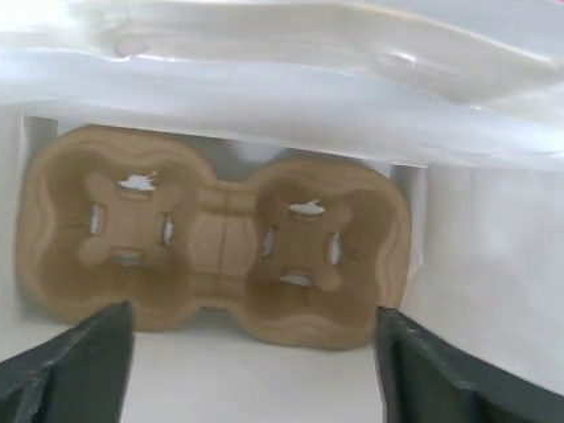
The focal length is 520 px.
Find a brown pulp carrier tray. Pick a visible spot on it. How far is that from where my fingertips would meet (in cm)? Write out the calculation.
Where the fingertips would meet: at (251, 315), depth ≈ 14.9 cm
Brown pulp carrier tray: at (295, 247), depth ≈ 33.4 cm
Ahead = object depth - fingertip depth = 33.4 - 14.9 = 18.5 cm
Right of the fingertips ≈ 2.5 cm
Down from the fingertips ≈ -2.1 cm
Straight-line distance = √(ahead² + right² + down²) = √(18.5² + 2.5² + (-2.1)²) = 18.8 cm
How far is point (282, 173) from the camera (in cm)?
28.6
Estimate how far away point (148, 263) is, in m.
0.323
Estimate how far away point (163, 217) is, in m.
0.321
